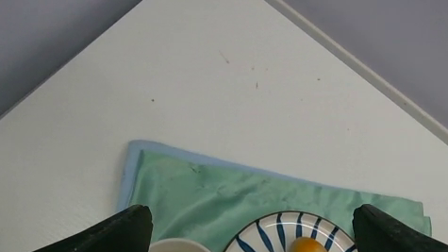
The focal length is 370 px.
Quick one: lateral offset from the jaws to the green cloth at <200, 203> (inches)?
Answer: left by 2.5
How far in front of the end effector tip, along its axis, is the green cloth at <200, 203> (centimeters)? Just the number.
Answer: 14.0
